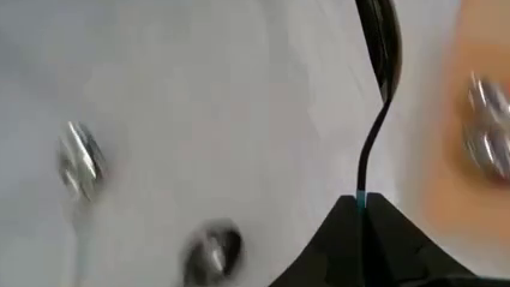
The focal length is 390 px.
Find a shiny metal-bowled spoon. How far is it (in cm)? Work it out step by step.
Location: (213, 255)
Edge pixels: (185, 253), (240, 253)
Size in pixels = 240 - 185 = 55 px
True size ≈ 3.8 cm
Depth = focal length · true size / size in pixels = 390 · 3.8 / 55 = 26.9 cm
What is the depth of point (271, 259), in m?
0.279
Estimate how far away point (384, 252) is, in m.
0.074
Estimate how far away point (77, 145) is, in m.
0.311
